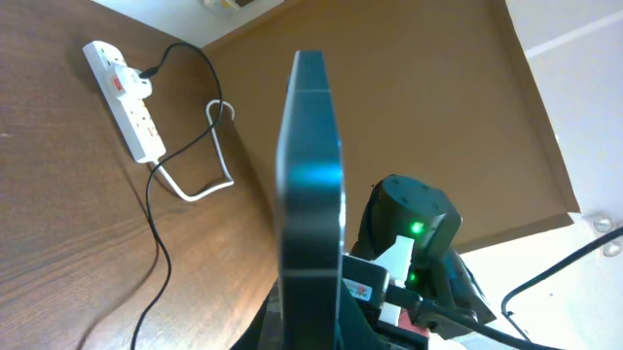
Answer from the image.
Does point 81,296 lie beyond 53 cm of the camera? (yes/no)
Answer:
No.
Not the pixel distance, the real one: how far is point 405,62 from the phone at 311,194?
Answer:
86.1 cm.
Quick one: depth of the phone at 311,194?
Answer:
5.1 cm.
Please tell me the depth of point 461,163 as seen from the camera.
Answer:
81.8 cm.
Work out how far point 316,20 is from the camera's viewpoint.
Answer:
86.5 cm.
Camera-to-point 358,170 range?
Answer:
88.9 cm.
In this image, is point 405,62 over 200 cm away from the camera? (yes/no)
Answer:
No.
